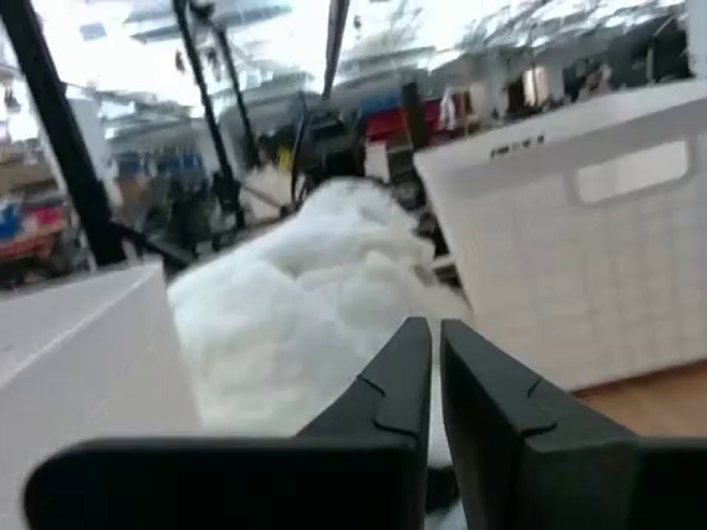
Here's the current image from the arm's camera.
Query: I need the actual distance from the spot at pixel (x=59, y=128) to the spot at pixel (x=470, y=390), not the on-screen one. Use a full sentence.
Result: The distance of the spot at pixel (x=59, y=128) from the spot at pixel (x=470, y=390) is about 76.7 cm.
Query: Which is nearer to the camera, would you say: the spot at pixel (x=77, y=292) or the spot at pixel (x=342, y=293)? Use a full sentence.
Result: Of the spot at pixel (x=77, y=292) and the spot at pixel (x=342, y=293), the camera is closer to the spot at pixel (x=77, y=292).
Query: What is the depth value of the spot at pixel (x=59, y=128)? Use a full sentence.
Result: The camera's distance to the spot at pixel (x=59, y=128) comes out to 68.3 cm.
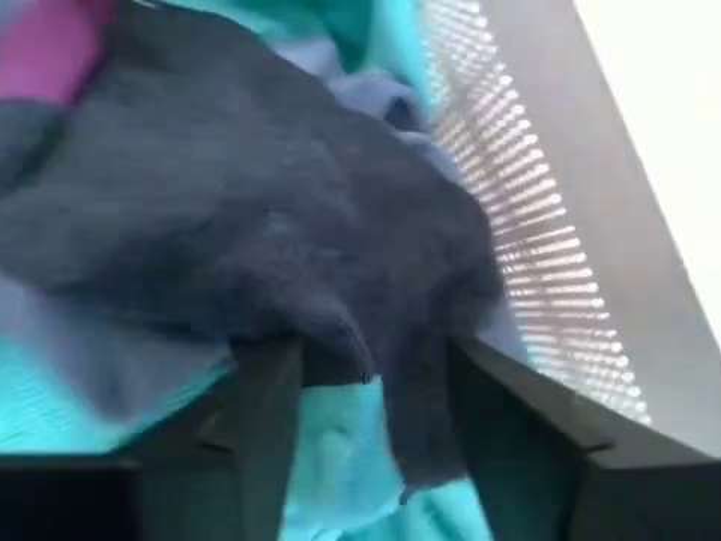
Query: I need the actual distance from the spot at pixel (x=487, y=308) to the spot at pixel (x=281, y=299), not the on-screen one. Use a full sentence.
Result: The distance of the spot at pixel (x=487, y=308) from the spot at pixel (x=281, y=299) is about 5.1 cm.
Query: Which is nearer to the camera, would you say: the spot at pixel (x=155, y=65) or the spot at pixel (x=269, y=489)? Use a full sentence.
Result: Of the spot at pixel (x=155, y=65) and the spot at pixel (x=269, y=489), the camera is closer to the spot at pixel (x=269, y=489).
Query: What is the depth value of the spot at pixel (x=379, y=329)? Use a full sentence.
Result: The camera's distance to the spot at pixel (x=379, y=329) comes out to 10.8 cm.
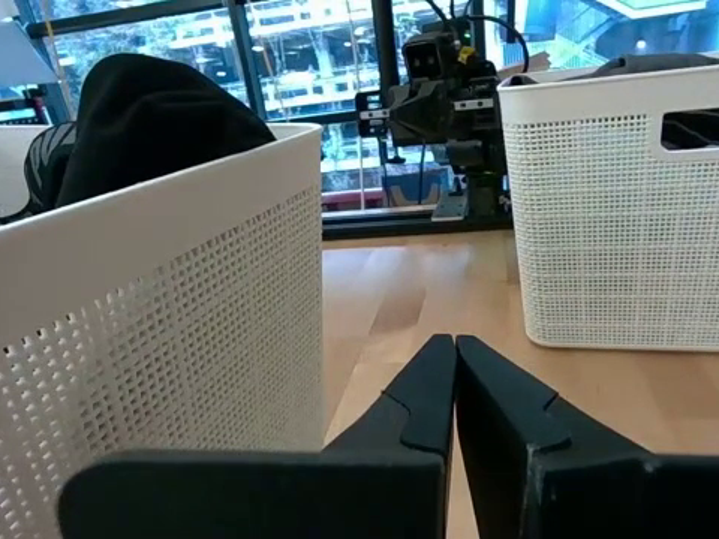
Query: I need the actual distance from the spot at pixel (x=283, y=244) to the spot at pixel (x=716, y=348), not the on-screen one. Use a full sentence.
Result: The distance of the spot at pixel (x=283, y=244) from the spot at pixel (x=716, y=348) is about 36.3 cm.
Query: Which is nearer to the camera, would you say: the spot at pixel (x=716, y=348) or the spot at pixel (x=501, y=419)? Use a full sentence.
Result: Of the spot at pixel (x=716, y=348) and the spot at pixel (x=501, y=419), the camera is closer to the spot at pixel (x=501, y=419).
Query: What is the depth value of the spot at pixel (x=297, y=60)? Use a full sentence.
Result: The camera's distance to the spot at pixel (x=297, y=60) comes out to 336.1 cm.
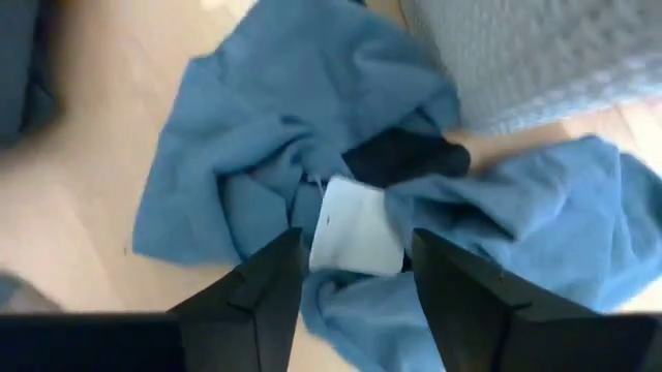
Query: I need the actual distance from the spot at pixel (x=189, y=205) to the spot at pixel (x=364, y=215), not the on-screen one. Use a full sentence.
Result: The distance of the spot at pixel (x=189, y=205) from the spot at pixel (x=364, y=215) is about 7.3 cm.
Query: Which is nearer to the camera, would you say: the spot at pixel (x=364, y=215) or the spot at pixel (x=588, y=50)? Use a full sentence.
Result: Of the spot at pixel (x=364, y=215) and the spot at pixel (x=588, y=50), the camera is closer to the spot at pixel (x=588, y=50).
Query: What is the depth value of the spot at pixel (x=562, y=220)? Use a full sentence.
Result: The camera's distance to the spot at pixel (x=562, y=220) comes out to 14.6 cm.
